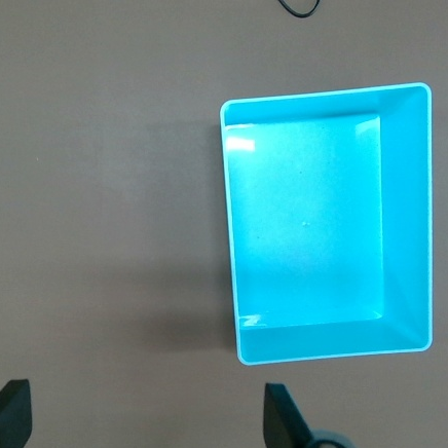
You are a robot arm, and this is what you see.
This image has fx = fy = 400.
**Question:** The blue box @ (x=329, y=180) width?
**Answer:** 25.1cm

